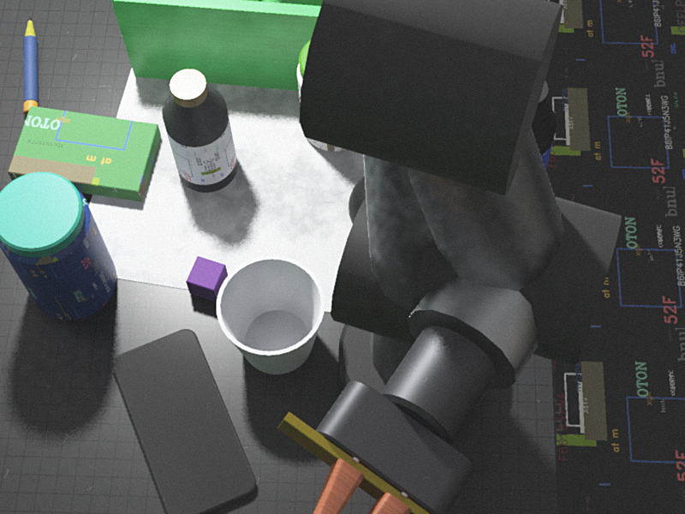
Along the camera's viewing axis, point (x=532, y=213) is 68.1 cm out.
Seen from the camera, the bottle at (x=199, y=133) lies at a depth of 103.8 cm.
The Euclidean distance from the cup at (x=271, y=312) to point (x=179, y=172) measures 16.2 cm.
